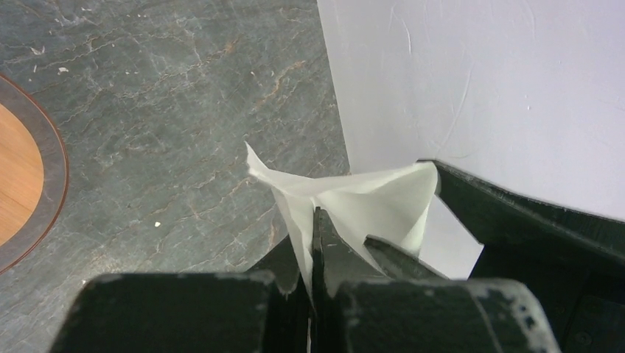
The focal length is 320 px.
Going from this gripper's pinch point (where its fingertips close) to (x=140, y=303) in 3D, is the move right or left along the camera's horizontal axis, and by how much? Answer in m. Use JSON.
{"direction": "left", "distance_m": 0.016}

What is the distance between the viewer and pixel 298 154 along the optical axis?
0.632 metres

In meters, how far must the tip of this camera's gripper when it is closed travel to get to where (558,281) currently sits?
0.121

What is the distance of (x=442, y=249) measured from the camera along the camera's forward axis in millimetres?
764

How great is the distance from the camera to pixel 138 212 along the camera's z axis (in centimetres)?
39.8

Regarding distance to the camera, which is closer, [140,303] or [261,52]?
[140,303]

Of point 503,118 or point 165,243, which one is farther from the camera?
point 503,118

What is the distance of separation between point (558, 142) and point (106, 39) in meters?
0.709

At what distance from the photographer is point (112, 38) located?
37.6 centimetres

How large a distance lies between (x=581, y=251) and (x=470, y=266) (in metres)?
0.677

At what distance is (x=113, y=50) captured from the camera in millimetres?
377

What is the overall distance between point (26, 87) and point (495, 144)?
2.328ft

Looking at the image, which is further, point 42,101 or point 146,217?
point 146,217

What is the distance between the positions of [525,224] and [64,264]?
16.61 inches

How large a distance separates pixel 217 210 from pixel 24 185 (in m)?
0.285

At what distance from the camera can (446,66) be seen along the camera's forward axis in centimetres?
62.4

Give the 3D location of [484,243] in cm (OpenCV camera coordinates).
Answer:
(9.3, 3.7, 17.6)

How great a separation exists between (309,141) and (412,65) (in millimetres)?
266

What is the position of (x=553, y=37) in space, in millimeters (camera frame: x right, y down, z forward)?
(386, -230, 515)

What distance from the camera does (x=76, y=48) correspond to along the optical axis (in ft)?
1.143

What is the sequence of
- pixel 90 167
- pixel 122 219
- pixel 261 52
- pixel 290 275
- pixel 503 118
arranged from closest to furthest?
pixel 290 275, pixel 90 167, pixel 122 219, pixel 261 52, pixel 503 118

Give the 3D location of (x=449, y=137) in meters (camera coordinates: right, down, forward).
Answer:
(0.277, -0.083, 0.667)

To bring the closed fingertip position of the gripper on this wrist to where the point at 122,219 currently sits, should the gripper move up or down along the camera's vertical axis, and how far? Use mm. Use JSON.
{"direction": "down", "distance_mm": 33}

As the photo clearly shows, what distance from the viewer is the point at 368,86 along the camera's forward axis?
73.2 cm

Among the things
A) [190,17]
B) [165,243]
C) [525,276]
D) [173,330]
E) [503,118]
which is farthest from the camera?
[503,118]

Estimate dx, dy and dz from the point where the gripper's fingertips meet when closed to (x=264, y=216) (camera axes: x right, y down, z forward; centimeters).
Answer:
(-9.2, 5.1, 41.2)

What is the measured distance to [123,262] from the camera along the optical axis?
38.4cm
